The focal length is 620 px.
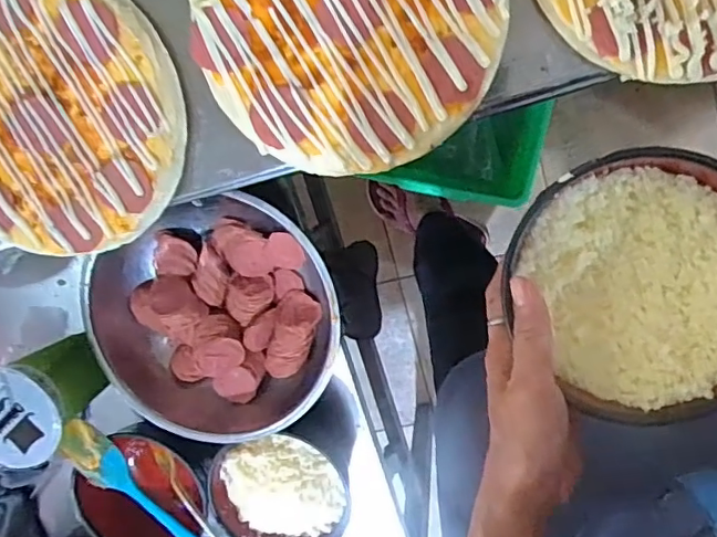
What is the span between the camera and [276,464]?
0.60 m

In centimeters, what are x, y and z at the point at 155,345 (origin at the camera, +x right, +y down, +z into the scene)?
(-20.0, 7.6, 61.6)

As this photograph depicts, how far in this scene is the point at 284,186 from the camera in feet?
1.95

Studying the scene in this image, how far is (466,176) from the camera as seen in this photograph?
1.08 metres

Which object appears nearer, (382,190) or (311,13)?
(311,13)

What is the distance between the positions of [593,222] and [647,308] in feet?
0.19

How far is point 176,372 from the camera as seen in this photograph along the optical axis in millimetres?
635

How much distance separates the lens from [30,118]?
44.2cm

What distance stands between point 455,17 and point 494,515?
290 millimetres

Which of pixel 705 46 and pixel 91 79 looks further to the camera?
pixel 91 79

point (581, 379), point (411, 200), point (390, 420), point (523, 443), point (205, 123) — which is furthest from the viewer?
point (411, 200)

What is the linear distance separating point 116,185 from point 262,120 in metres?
0.12

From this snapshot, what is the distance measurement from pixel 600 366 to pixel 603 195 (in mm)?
97

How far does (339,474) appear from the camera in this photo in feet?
1.99

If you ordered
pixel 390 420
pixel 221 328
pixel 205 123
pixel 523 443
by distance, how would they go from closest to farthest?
pixel 523 443, pixel 205 123, pixel 221 328, pixel 390 420

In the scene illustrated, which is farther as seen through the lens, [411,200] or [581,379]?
[411,200]

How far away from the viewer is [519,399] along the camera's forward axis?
31.4cm

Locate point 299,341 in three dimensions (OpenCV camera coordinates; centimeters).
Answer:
(-5.7, 7.1, 60.0)

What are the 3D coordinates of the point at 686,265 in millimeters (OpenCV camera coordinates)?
(184, -1, 340)

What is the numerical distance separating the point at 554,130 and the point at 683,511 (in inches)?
31.71

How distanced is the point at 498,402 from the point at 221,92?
271 millimetres

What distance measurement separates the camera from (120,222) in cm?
45.4

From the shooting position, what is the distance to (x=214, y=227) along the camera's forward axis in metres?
0.60
